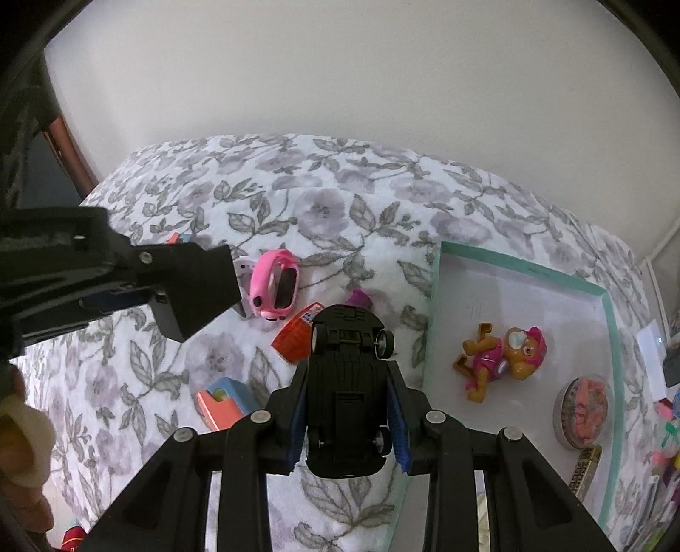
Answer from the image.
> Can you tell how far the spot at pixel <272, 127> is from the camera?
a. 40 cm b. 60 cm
a. 40 cm
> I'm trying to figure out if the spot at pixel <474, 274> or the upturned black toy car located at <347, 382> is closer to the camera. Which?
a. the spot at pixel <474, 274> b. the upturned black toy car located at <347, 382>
b. the upturned black toy car located at <347, 382>
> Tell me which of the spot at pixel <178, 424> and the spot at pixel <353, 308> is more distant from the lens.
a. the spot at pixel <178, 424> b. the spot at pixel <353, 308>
a. the spot at pixel <178, 424>
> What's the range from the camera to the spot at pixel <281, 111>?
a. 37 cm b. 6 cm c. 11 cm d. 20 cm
a. 37 cm
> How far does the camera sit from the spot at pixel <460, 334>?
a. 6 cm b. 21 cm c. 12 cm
b. 21 cm
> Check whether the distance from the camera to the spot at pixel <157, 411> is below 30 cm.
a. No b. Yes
b. Yes
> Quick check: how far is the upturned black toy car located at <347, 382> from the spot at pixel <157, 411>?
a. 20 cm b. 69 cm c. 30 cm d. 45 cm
a. 20 cm
